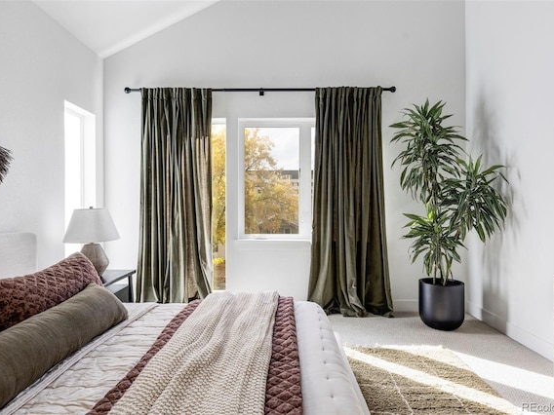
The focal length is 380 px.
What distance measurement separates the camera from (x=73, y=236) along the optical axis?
9.10 ft

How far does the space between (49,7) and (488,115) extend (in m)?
3.74

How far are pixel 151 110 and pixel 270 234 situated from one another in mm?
1718

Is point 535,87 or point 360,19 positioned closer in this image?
point 535,87

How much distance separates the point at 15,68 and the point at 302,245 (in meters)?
2.75

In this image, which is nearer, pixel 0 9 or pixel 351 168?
pixel 0 9

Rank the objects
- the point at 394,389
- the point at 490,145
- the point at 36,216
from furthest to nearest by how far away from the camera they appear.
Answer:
1. the point at 490,145
2. the point at 36,216
3. the point at 394,389

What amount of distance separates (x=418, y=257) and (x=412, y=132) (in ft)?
4.20

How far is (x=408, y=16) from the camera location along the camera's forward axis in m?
3.79

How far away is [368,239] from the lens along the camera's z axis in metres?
3.70

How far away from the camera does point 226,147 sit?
3.84 meters

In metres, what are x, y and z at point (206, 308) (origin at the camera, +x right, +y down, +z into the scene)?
(-0.38, 0.54, 1.99)

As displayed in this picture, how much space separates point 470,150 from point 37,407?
388 cm

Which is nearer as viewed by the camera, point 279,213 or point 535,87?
point 535,87

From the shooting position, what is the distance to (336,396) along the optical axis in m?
1.21

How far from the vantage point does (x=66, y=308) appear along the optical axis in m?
1.56

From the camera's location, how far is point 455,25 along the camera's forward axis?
3.80 m

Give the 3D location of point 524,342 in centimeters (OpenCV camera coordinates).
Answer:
(191, 104, 293)

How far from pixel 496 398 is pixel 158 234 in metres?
2.95

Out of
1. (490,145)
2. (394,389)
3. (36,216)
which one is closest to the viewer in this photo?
(394,389)

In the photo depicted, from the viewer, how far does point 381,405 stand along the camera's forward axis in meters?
2.04

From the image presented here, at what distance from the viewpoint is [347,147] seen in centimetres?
367

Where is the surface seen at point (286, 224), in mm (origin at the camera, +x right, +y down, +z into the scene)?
(96, 178, 3939)
